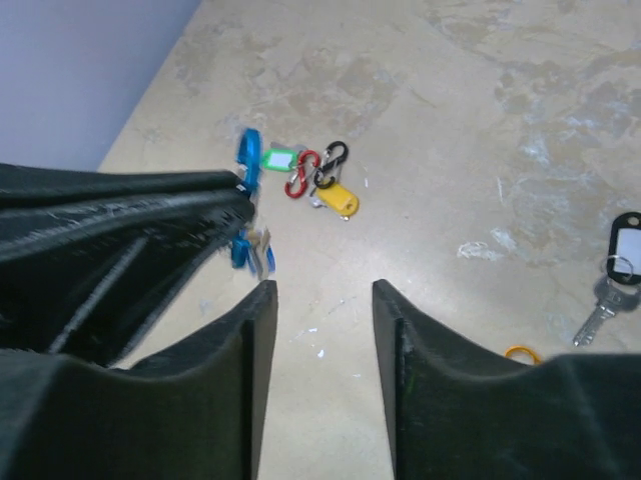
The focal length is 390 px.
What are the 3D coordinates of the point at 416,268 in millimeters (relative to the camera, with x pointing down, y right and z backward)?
(19, 71, -316)

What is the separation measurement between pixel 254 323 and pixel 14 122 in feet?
2.025

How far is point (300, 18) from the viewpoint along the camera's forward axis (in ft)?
1.519

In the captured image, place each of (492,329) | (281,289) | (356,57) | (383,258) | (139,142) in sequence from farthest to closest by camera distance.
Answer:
(139,142), (356,57), (281,289), (383,258), (492,329)

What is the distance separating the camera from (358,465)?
0.298m

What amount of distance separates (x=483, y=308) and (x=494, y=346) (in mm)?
27

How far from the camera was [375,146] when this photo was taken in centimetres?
36.5

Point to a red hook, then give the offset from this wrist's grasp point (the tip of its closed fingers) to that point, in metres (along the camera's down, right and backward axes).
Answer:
[298,175], offset (-0.086, -0.027, -0.247)

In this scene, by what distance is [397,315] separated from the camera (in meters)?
0.105

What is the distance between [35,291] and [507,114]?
1.068 ft

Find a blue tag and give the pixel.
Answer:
(246, 250)

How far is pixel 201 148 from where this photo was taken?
19.24 inches

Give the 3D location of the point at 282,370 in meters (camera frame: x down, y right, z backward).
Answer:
(0.112, -0.039, -0.351)

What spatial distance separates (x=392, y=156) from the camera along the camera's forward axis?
35.4 cm

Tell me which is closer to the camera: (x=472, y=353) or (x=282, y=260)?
(x=472, y=353)

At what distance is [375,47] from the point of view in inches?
15.60

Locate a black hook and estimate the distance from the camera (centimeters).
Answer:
[330,165], 37.7 centimeters

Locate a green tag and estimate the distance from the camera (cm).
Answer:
(277, 159), 41.5 cm

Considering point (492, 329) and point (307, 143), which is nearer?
point (492, 329)

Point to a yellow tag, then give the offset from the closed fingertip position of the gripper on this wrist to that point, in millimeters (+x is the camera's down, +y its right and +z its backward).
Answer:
(336, 199), offset (-58, 9, -216)

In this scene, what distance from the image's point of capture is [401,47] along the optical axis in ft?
1.249

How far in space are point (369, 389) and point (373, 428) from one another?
1.12 inches
